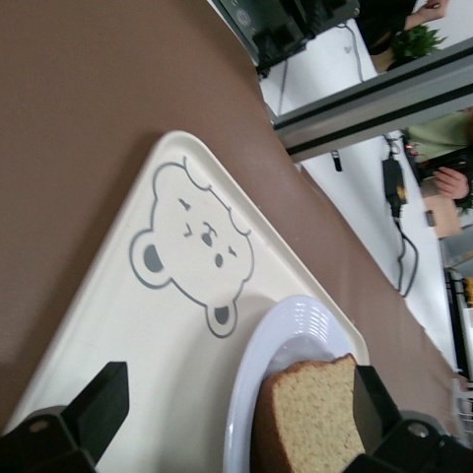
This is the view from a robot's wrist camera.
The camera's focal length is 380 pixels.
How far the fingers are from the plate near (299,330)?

~0.14 m

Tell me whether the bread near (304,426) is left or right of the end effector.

right

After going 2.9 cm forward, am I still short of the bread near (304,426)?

yes

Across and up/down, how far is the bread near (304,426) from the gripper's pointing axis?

0.03 m right, 0.06 m down

